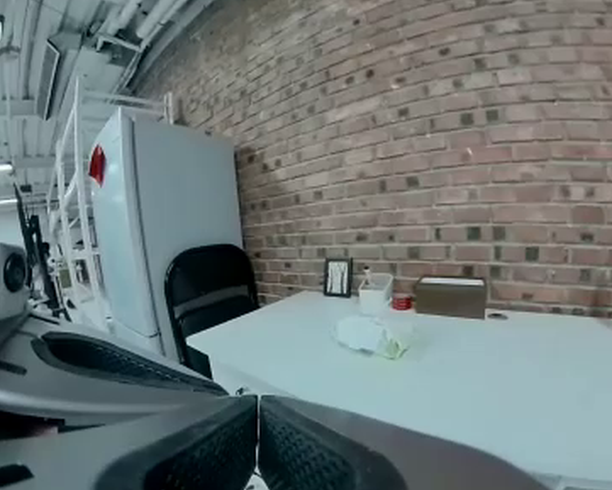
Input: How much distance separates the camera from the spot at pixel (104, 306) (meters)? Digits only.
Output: 1.107
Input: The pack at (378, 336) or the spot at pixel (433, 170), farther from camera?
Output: spot at pixel (433, 170)
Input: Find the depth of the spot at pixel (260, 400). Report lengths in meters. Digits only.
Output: 0.092
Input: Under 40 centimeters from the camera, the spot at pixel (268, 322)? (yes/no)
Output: no
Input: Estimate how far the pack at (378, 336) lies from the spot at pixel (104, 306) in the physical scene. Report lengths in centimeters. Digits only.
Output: 139.8
